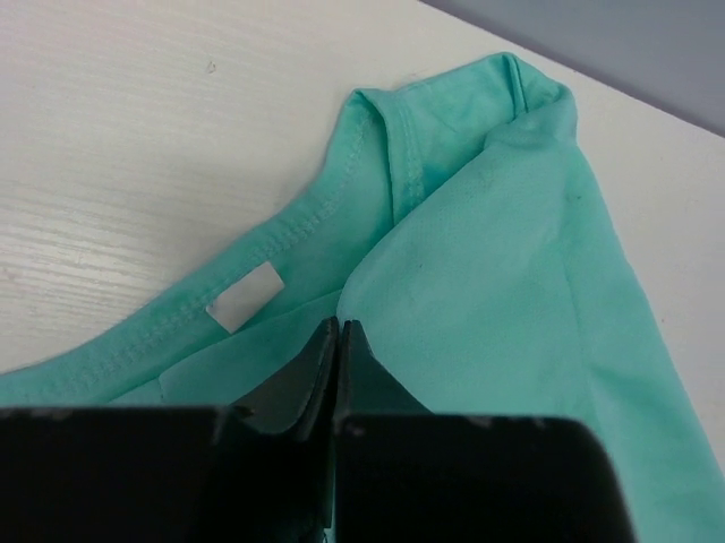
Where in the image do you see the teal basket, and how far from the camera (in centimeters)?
I can't spot any teal basket.
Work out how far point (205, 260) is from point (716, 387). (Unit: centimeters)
29.4 cm.
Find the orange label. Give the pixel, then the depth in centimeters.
I don't see any orange label in this image.
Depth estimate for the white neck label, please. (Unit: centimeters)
16.1 cm.
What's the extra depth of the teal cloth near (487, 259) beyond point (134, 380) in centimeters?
3.4 cm.
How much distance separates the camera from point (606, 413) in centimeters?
21.9 cm.
